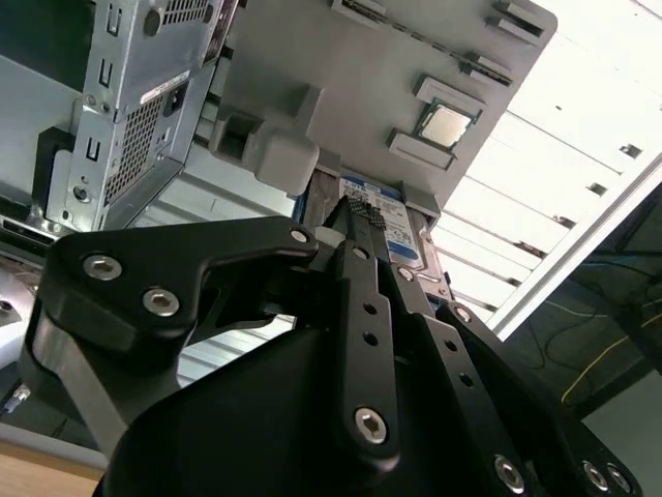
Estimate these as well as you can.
<question>closest to cam between the spot at column 598, row 422 and the spot at column 471, row 466?</question>
<answer>Going with the spot at column 471, row 466.</answer>
<question>Camera distance of the spot at column 607, row 335?</question>
<answer>The spot at column 607, row 335 sits about 1540 mm away.</answer>
<question>Which has the lower depth value, the spot at column 19, row 324 or the spot at column 411, row 374?</question>
<answer>It looks like the spot at column 411, row 374 is nearer.</answer>
<question>How far back from the lens is the spot at column 431, row 64?</question>
<answer>Maybe 316 mm.</answer>
<question>What's the distance from my viewpoint to the spot at column 199, row 188?</question>
<answer>I'd estimate 391 mm.</answer>
<question>How far would I have to move to get from the spot at column 598, row 422 to the spot at column 607, row 335 in a straight line?</question>
<answer>I get 457 mm.</answer>
